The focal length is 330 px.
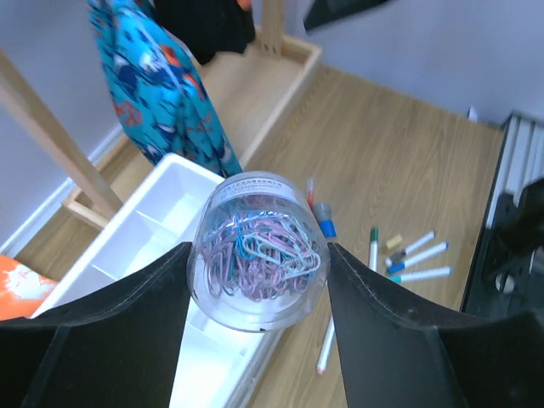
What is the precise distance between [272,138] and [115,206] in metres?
0.336

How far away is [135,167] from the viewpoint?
641 mm

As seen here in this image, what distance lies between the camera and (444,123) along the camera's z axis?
719mm

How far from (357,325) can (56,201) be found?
2.237ft

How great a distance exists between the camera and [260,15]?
727mm

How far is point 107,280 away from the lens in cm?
30.5

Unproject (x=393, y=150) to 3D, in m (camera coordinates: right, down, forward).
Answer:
(0.245, -0.120, 0.684)

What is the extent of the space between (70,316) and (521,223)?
2.033ft

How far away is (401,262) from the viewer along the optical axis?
571mm

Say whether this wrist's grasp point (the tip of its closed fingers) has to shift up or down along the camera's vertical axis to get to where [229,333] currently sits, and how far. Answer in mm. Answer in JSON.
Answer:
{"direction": "down", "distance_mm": 102}

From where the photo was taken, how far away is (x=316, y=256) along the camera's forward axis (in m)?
0.128

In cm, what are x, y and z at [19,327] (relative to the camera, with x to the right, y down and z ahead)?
(-3.5, 1.7, 4.6)

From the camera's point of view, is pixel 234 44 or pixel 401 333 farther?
pixel 234 44

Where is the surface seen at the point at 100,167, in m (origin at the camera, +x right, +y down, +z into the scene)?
(-0.312, -0.074, 0.595)

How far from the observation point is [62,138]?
332 millimetres

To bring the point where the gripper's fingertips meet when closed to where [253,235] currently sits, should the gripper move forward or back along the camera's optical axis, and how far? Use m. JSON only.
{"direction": "back", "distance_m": 0.029}

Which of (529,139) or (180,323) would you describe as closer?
(180,323)

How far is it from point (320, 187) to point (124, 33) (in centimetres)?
41.1

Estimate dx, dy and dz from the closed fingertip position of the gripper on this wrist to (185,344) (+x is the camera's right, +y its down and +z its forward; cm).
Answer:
(-7.9, 11.3, 16.9)

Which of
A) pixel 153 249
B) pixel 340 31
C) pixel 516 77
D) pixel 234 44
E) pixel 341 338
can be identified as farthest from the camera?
pixel 340 31

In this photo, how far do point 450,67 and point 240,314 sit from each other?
2.563 ft

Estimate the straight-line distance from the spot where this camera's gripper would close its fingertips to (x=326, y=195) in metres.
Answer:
0.497

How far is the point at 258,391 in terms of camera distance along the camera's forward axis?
18.99 inches

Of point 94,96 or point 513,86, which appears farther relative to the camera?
point 513,86

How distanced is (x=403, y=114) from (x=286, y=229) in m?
0.700

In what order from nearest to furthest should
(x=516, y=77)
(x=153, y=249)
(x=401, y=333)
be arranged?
1. (x=401, y=333)
2. (x=153, y=249)
3. (x=516, y=77)

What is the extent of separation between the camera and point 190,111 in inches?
13.49
